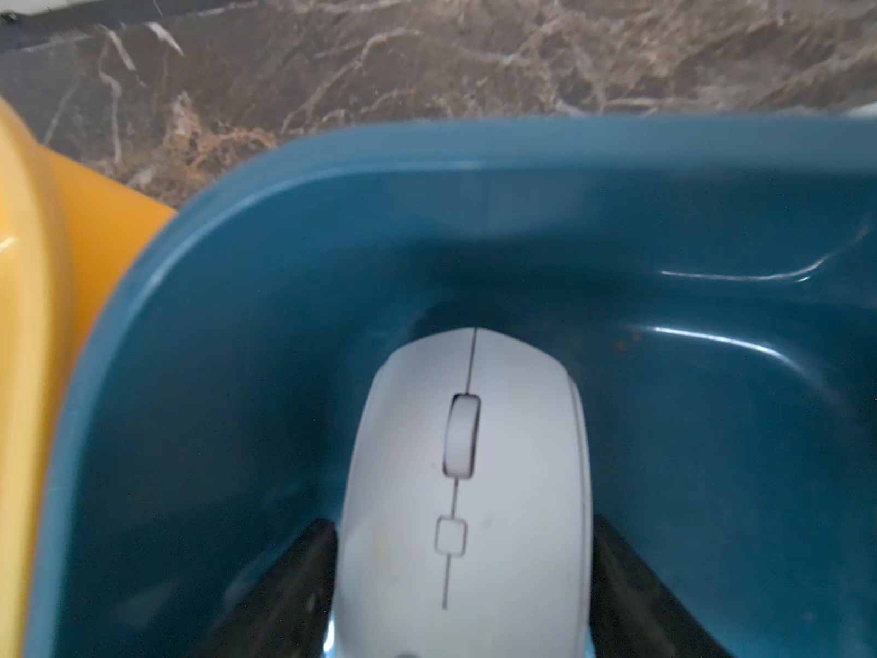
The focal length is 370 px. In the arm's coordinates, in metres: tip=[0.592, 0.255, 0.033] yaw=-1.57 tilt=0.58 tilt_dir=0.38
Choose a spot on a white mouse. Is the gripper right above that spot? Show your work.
White mouse: pixel (465, 565)
Spot straight below the gripper: (459, 538)
Error right in the image ≈ 0.007 m
Error up in the image ≈ 0.006 m, after correcting for the viewing angle (in raw pixels, the point is below the landing spot)
Image right, in the arm's axes = (cos(yaw), sin(yaw)) = (cos(-1.57), sin(-1.57)) = (0.001, -1.000)
Image up, in the arm's axes = (-sin(yaw), cos(yaw)) = (1.000, 0.001)
Move = error right * image right + error up * image up = 0.007 * (0.001, -1.000) + 0.006 * (1.000, 0.001) = (0.006, -0.007) m
Target = tip + move = (0.592, 0.255) + (0.006, -0.007) = (0.598, 0.248) m
Length of the move = sqrt(0.006^2 + (-0.007)^2) = 0.009 m
Lined up (within 0.02 m)? 0.009 < 0.02, so yes
